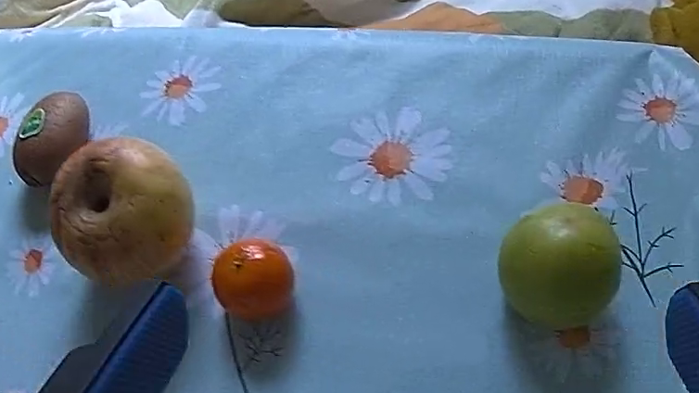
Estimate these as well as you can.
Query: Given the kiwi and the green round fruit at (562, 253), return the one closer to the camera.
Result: The green round fruit.
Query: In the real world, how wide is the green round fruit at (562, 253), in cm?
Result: 5.0 centimeters.
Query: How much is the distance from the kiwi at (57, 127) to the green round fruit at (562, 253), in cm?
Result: 27.8 centimeters.
